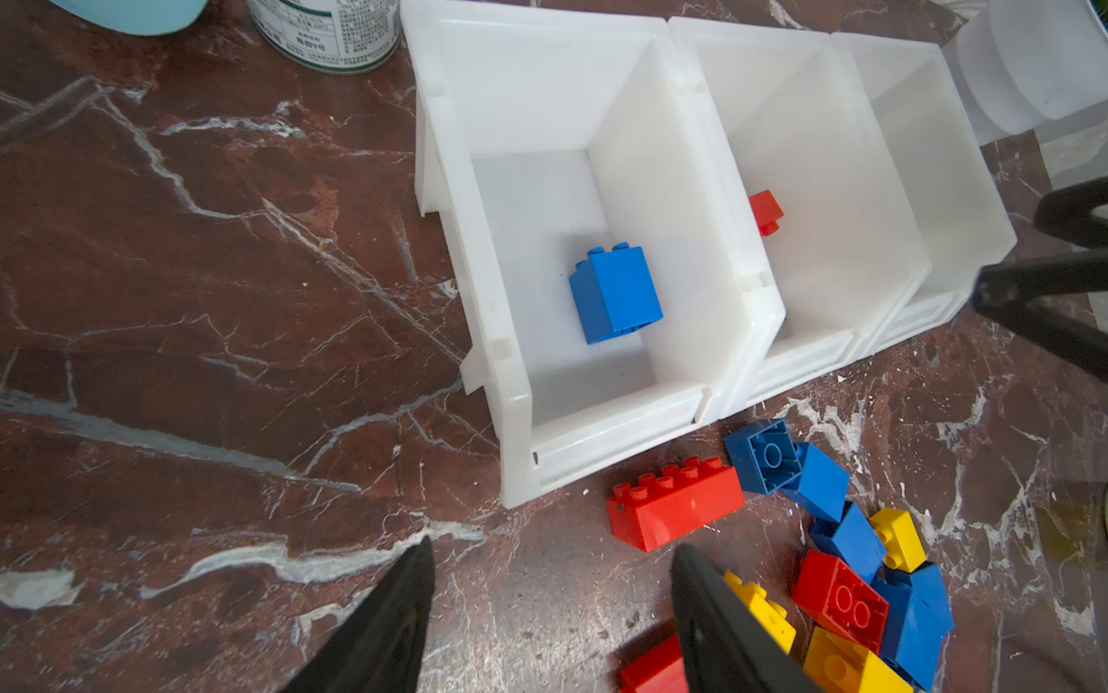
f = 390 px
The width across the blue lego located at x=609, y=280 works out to 4 centimeters.
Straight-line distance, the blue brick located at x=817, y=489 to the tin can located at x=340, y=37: 36 centimeters.
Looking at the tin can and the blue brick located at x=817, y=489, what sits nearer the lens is the tin can.
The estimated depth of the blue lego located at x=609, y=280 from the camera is 20 centimeters.
